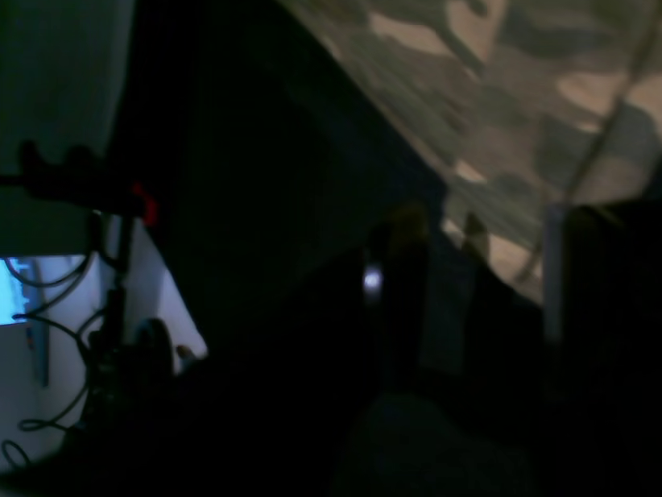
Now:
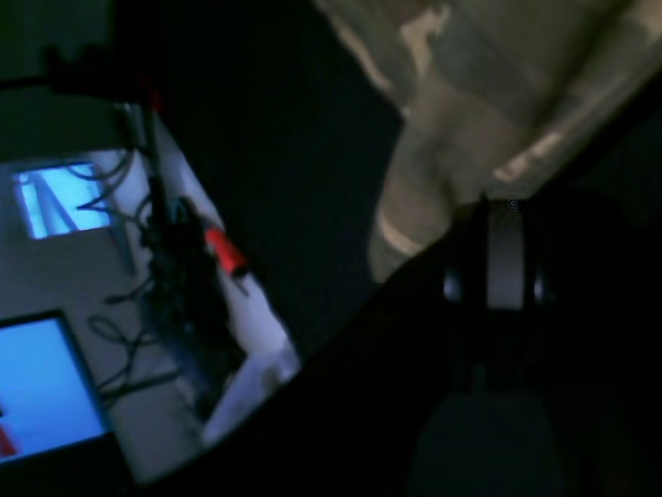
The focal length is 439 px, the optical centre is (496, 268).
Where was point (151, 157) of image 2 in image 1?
[120, 269]
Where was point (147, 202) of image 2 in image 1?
[98, 316]
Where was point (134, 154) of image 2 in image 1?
[97, 261]
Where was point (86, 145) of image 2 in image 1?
[41, 250]
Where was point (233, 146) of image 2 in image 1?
[254, 280]
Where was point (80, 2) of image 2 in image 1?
[80, 105]
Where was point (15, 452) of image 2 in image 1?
out of view
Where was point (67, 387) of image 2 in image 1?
out of view
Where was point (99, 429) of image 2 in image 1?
out of view
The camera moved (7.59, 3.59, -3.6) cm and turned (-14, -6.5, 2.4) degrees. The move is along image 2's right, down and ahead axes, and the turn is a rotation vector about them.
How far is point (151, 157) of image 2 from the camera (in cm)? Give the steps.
In image 1: (120, 269)
Lens distortion: small
Without the rotation = (120, 269) rotated by (14, 6.5, -2.4) degrees = (190, 178)
Disparity in x = 190 - 151 = 39 px
Pixels from centre = 190 - 496 = -306 px
Depth = (focal length × move right - pixels from centre × move ahead) / disparity = (439 × 7.59 - (-306) × (-3.6)) / 39 = (3332.01 - 1101.6) / 39 = 2230.41 / 39 = 57.2 cm
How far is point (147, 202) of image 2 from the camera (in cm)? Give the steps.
In image 1: (98, 316)
Lens distortion: small
Without the rotation = (98, 316) rotated by (14, 6.5, -2.4) degrees = (181, 223)
Disparity in x = 181 - 147 = 34 px
Pixels from centre = 181 - 496 = -315 px
Depth = (focal length × move right - pixels from centre × move ahead) / disparity = (439 × 7.59 - (-315) × (-3.6)) / 34 = (3332.01 - 1134) / 34 = 2198.01 / 34 = 64.6 cm
